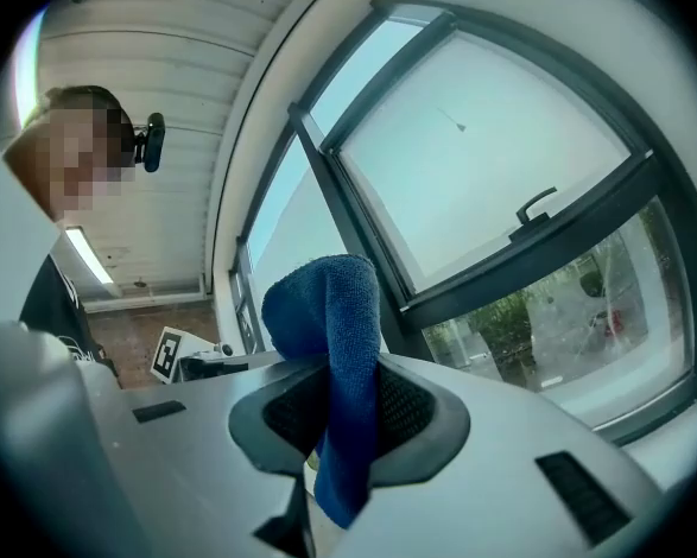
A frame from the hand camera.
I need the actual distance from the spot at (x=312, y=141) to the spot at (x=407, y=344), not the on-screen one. Around 0.989 m
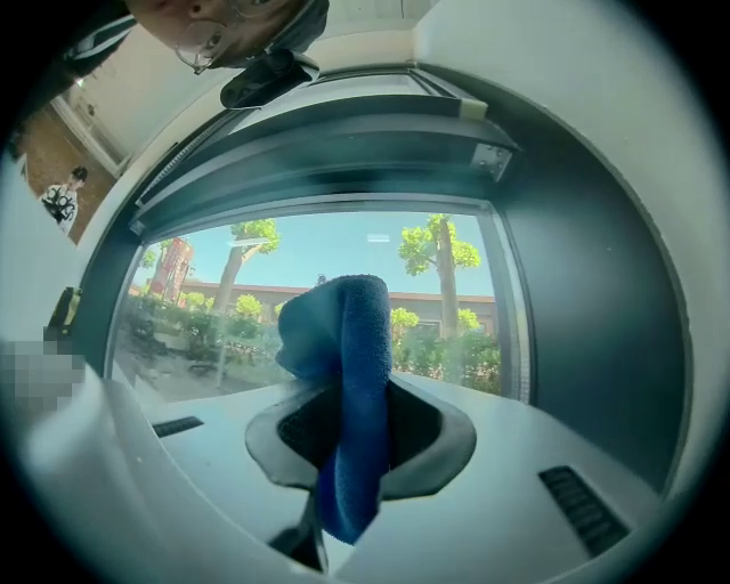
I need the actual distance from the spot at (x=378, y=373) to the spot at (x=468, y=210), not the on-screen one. Around 0.215 m
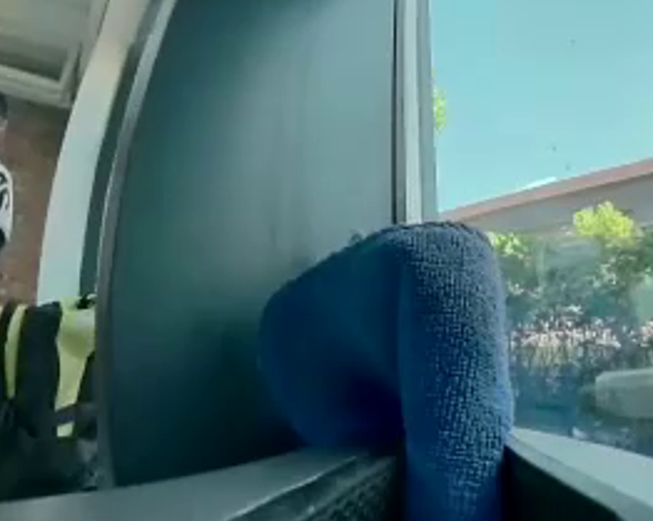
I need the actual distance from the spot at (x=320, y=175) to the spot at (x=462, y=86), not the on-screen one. Around 0.107 m
